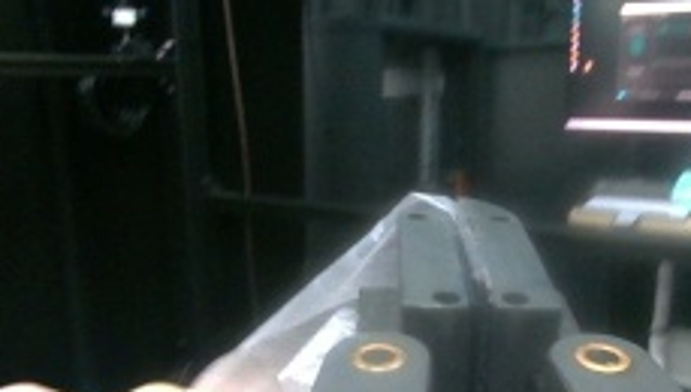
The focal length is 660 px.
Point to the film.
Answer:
(291,312)

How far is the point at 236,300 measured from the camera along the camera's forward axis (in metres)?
1.569

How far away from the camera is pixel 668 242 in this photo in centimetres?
98.4

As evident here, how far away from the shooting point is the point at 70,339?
1.373 m

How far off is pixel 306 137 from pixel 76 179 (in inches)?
18.54

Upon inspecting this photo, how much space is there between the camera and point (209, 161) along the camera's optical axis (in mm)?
1519

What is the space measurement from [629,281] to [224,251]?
1004 millimetres

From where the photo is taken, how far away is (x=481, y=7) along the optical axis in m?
1.971

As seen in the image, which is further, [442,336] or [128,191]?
[128,191]

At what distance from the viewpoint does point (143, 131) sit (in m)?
1.475

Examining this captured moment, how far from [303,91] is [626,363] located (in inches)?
53.98

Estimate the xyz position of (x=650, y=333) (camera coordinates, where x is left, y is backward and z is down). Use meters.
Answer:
(-0.746, -1.531, 0.336)

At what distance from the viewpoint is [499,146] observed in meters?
2.017

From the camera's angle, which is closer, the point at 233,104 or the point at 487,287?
the point at 487,287

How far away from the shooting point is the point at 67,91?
1334 mm

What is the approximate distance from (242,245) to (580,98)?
85.9 centimetres

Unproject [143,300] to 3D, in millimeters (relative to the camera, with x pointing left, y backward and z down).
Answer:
(453, -1513, 237)

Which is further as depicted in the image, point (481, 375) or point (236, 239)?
point (236, 239)
